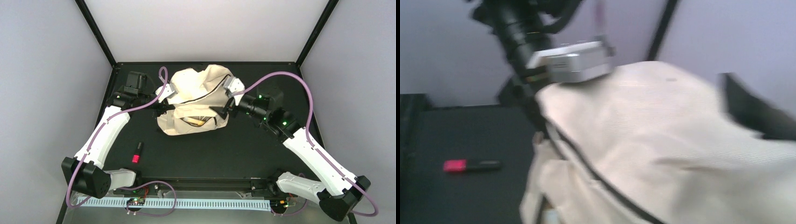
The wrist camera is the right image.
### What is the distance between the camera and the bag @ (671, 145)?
approximately 16.5cm

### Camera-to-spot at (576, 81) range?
approximately 20.1cm

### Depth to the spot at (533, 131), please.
approximately 63.3cm

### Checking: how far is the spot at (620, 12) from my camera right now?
approximately 73.6cm

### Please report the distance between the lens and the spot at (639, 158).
approximately 16.6cm

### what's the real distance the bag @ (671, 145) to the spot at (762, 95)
approximately 52.0cm

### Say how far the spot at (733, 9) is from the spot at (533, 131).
approximately 61.2cm

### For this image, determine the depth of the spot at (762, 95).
approximately 55.6cm

